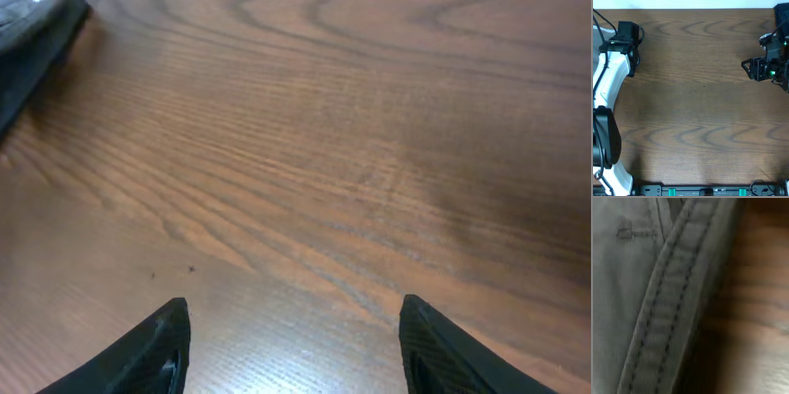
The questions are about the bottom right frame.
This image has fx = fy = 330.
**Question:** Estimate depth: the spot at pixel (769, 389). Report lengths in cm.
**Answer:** It's 20 centimeters away.

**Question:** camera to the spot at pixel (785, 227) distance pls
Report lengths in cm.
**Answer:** I'd estimate 18 centimeters.

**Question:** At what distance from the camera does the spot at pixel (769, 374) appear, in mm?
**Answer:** 195 millimeters.

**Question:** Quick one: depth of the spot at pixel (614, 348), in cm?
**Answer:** It's roughly 22 centimeters from the lens.

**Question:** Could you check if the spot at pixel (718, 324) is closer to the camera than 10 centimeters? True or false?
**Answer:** false

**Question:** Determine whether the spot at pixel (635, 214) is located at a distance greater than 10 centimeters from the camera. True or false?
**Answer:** true

